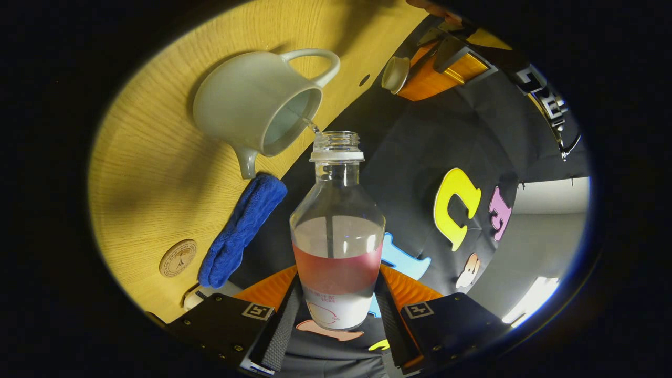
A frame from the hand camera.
Checking: how far is the point at (459, 260) from my camera right now? In centimeters, please. Answer: About 56.5 cm
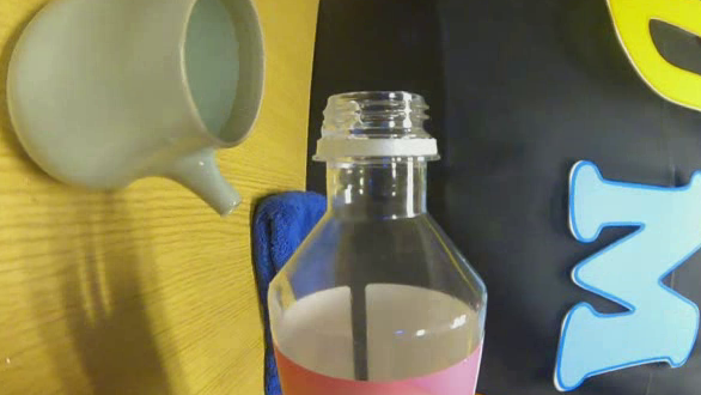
Checking: how far is the point at (664, 194) from my camera right now? In centimeters, please. Answer: About 42.0 cm
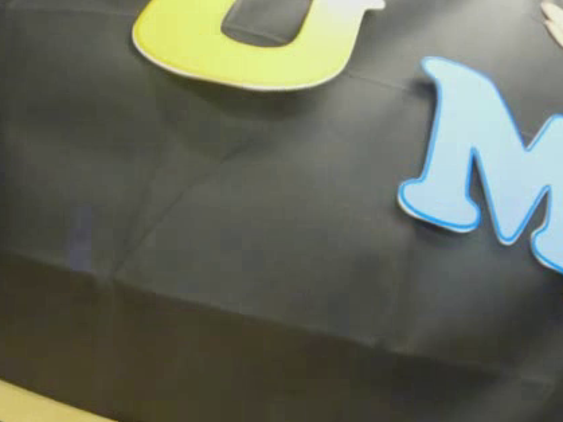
Checking: how far is the point at (391, 42) from my camera right now? In centimeters, please. Answer: About 64.6 cm
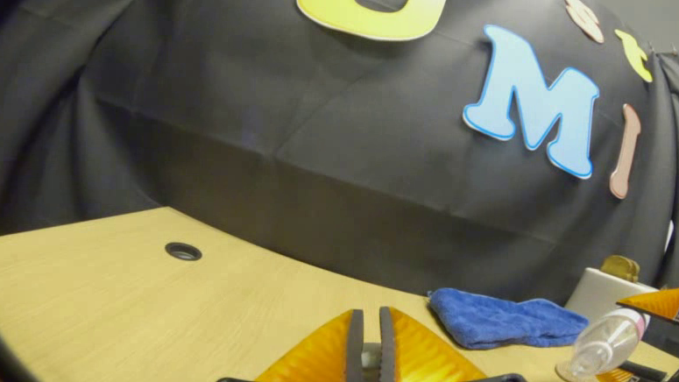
Checking: how far is the point at (350, 260) from my camera right now? In centimeters, please. Answer: About 51.2 cm
